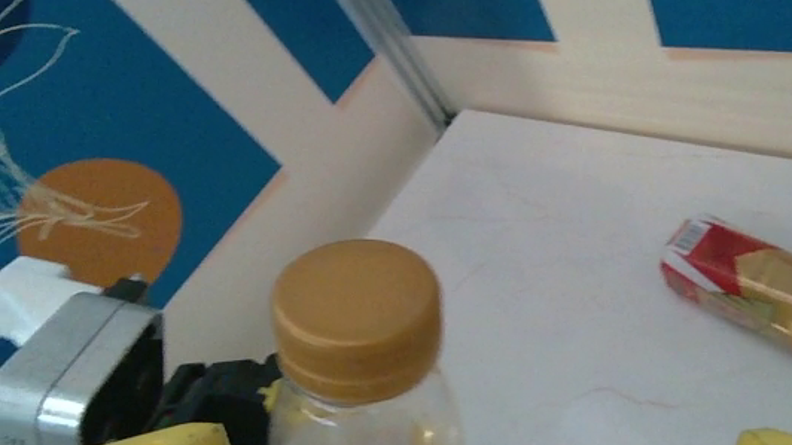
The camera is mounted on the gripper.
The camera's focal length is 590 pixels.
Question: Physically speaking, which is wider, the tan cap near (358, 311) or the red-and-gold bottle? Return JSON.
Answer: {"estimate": "red-and-gold bottle"}

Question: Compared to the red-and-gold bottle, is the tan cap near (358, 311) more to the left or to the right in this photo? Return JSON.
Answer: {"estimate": "left"}

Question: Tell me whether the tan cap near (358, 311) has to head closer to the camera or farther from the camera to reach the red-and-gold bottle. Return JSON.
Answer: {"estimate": "farther"}

